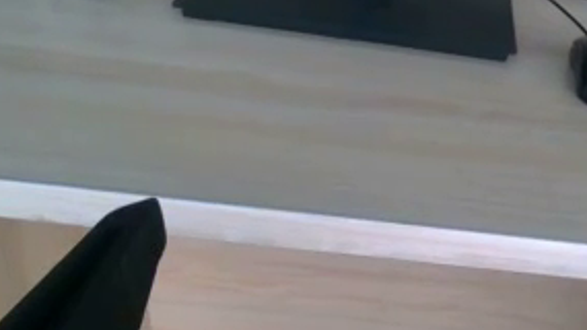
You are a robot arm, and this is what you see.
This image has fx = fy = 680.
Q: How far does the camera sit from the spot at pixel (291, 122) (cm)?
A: 36.5 cm
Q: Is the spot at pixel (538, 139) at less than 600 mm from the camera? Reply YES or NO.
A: YES
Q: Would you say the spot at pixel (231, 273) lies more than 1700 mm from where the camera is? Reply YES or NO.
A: NO
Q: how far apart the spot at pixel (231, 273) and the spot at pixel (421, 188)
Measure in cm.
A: 62.1 cm
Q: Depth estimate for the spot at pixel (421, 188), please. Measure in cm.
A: 31.1 cm
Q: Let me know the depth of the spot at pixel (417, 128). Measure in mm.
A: 362 mm
